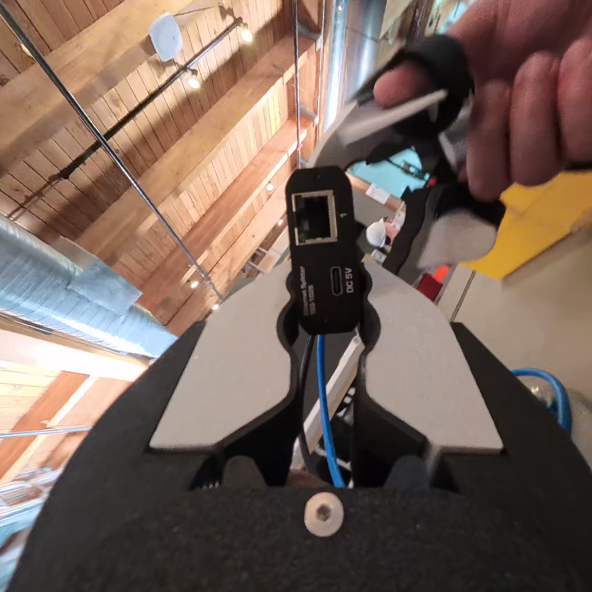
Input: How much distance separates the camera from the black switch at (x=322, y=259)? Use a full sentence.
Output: Relative to the camera, the black switch at (x=322, y=259) sits at a depth of 10.3 centimeters.
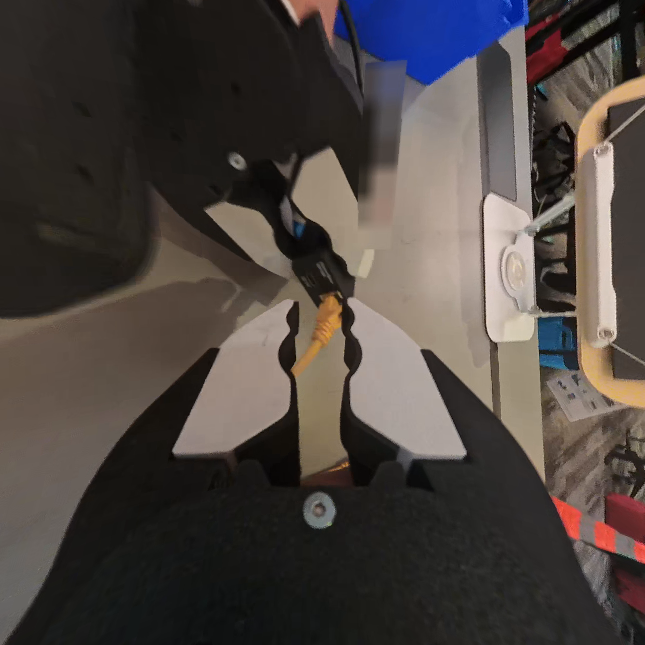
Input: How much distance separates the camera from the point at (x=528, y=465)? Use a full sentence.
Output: Relative to the camera, the point at (x=528, y=465) sits at a depth of 6.0 centimeters.
